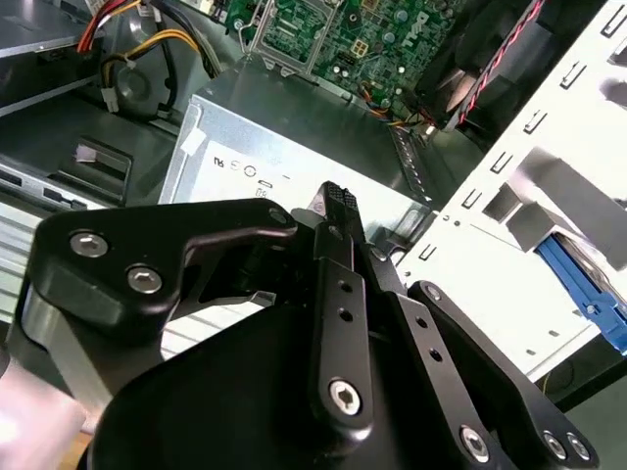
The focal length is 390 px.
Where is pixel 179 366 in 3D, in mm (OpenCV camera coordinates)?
(-22, 22, 65)

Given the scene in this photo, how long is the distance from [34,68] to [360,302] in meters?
0.27

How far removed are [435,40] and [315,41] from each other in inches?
3.63

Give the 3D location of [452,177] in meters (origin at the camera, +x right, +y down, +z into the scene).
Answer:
(0.085, -0.034, 0.236)

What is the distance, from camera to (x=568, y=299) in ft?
1.47

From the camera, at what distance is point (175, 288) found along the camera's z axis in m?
0.07

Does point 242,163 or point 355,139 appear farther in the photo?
point 355,139

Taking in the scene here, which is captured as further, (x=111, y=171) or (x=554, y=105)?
(x=111, y=171)

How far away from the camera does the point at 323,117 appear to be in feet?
0.84

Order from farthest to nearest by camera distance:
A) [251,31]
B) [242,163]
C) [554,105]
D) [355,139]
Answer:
[251,31], [355,139], [242,163], [554,105]

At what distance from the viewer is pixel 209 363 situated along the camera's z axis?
0.07 meters

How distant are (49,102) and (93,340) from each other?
1.061ft

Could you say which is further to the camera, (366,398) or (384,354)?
(384,354)

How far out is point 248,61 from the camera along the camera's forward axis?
0.929 feet

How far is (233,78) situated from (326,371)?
0.21m

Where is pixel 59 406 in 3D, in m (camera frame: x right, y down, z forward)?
(-0.254, 0.174, 0.384)

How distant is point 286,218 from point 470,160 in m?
0.14

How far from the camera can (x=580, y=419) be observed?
1.74 metres

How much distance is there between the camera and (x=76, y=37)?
0.902 ft

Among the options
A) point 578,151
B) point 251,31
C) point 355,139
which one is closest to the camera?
point 355,139

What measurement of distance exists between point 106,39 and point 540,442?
376mm

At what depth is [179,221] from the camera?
91 millimetres

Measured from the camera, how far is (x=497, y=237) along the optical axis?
1.337ft
